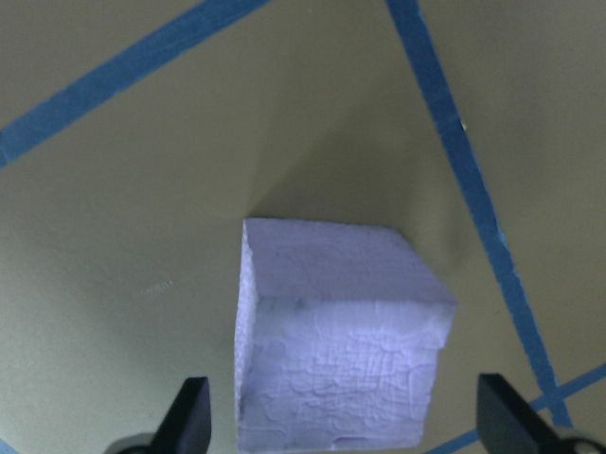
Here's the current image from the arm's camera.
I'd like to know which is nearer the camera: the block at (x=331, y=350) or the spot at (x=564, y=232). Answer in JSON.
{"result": "block at (x=331, y=350)"}
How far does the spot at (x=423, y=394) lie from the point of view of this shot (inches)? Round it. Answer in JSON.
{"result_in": 5}
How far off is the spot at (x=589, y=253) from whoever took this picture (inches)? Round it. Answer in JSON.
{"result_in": 8}
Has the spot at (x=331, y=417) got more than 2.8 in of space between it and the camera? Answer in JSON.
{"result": true}
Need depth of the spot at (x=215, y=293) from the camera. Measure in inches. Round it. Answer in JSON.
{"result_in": 7}
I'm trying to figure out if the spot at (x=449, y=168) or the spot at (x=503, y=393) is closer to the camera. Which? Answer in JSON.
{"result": "spot at (x=503, y=393)"}
